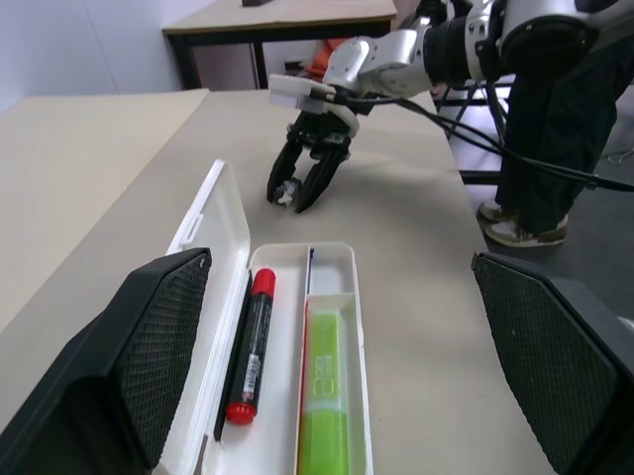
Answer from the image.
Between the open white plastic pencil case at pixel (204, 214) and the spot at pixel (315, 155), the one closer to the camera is the open white plastic pencil case at pixel (204, 214).
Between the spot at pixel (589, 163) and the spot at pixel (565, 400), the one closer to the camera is the spot at pixel (565, 400).
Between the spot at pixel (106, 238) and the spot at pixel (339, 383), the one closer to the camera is the spot at pixel (339, 383).
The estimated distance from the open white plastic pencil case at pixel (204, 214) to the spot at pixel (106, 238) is 0.24m.
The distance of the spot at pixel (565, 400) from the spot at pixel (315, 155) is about 0.37m.
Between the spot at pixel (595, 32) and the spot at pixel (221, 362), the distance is 0.34m.
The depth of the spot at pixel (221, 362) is 0.25m.
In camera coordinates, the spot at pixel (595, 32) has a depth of 0.27m.
